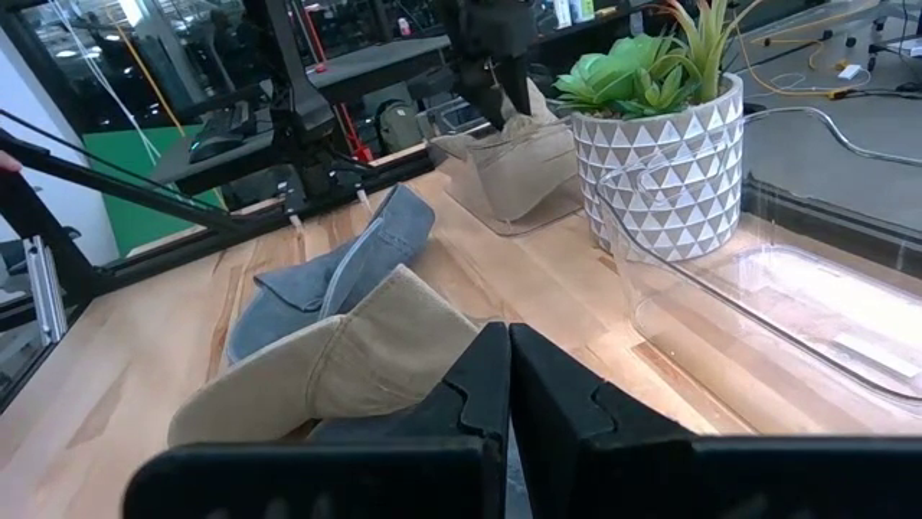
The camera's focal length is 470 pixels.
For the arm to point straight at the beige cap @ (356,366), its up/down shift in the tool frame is 9 cm down.
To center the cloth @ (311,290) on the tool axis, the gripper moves 17 cm left and 14 cm down.
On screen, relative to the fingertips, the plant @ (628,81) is higher.
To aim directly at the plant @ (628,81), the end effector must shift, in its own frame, up.
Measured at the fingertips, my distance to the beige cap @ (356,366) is 16 cm.
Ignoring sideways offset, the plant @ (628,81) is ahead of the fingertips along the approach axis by 28 cm.
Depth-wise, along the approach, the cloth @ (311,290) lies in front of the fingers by 35 cm.
